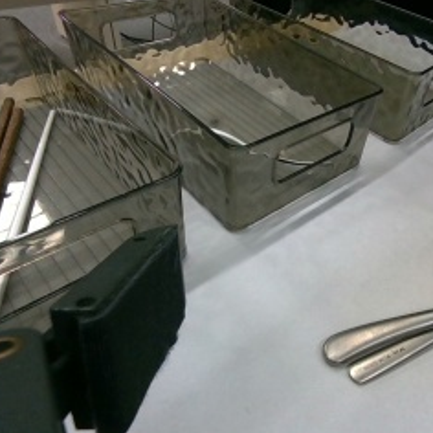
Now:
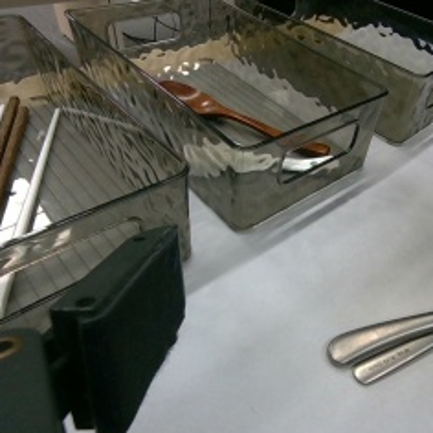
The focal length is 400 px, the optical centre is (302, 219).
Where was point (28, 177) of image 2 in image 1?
[23, 178]
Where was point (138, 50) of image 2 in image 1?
[134, 50]
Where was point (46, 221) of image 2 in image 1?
[40, 222]
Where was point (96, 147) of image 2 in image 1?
[91, 148]
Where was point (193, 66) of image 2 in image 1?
[189, 66]
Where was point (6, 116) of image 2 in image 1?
[1, 118]
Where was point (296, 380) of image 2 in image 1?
[291, 380]
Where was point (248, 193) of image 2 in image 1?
[243, 193]
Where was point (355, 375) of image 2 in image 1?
[350, 374]
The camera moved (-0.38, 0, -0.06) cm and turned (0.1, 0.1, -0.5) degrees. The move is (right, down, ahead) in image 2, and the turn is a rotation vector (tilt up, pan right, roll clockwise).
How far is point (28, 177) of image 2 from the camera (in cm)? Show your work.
In image 1: (23, 178)
Lens distortion: small
With the camera's turn undone = (23, 178) rotated by (-0.1, -0.1, 0.5) degrees = (22, 176)
Shift in x = 22 - 28 = -6 px, too small to triangulate
Estimated depth ≈ 30.3 cm
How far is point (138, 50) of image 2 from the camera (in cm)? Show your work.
In image 1: (134, 50)
Lens distortion: small
With the camera's turn undone = (134, 50) rotated by (-0.1, -0.1, 0.5) degrees = (135, 49)
Shift in x = 135 - 138 = -3 px, too small to triangulate
Estimated depth ≈ 42.1 cm
